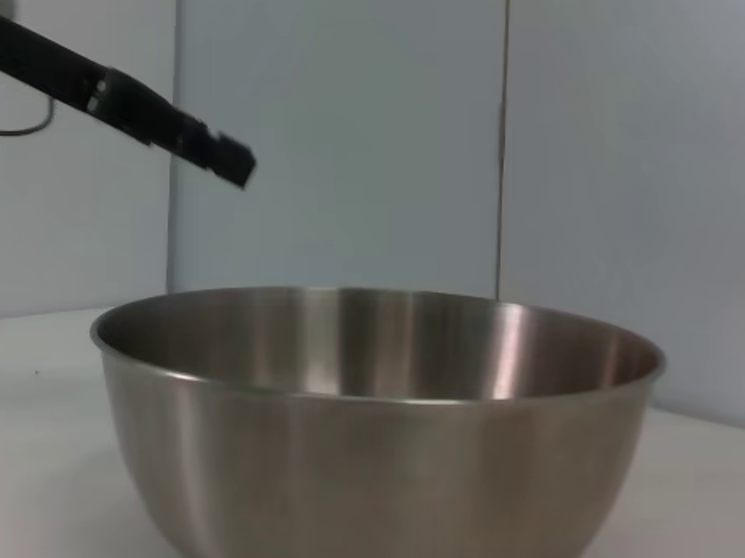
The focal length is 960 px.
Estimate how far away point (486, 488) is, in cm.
28.1
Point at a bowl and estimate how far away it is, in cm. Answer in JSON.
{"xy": [302, 426], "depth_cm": 28.0}
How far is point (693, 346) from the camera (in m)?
0.62
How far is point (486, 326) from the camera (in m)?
0.44
